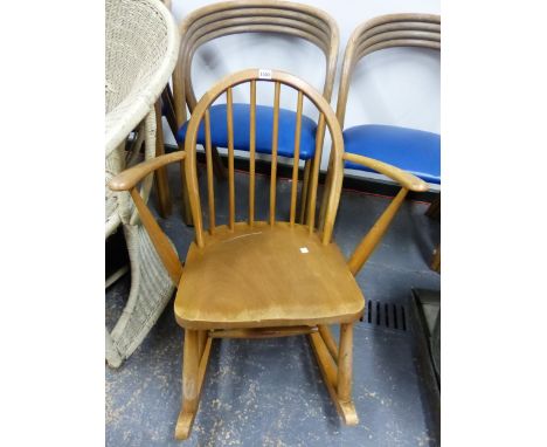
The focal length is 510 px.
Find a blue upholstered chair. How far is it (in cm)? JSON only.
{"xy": [390, 136], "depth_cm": 157.2}
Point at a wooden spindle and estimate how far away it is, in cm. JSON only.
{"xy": [251, 153], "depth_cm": 126.8}
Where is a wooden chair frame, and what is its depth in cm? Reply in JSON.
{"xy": [173, 266], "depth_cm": 114.2}
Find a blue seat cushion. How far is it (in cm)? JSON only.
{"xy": [260, 130], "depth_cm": 154.2}
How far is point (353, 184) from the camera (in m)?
2.17
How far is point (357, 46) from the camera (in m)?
1.55
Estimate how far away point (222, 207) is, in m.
1.99
